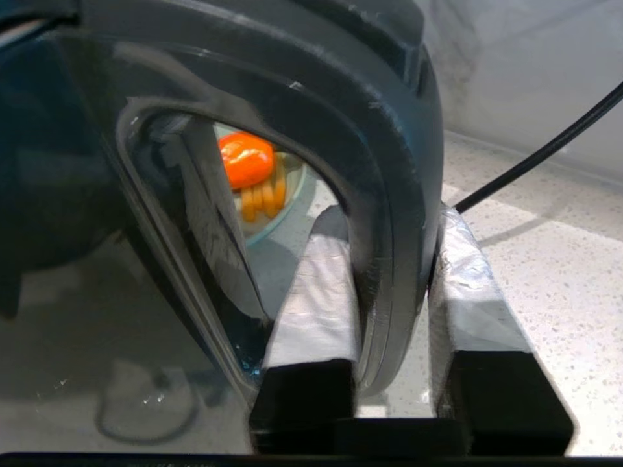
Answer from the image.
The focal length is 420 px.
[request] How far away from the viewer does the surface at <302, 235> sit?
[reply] 346mm.
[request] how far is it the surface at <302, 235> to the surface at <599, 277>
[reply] 234mm.
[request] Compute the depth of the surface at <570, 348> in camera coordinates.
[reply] 274mm.
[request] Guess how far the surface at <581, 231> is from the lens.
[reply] 321mm.
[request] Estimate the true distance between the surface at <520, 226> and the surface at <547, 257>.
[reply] 32mm.
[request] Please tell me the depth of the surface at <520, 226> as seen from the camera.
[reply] 328mm.
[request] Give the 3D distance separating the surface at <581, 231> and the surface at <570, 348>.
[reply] 103mm.
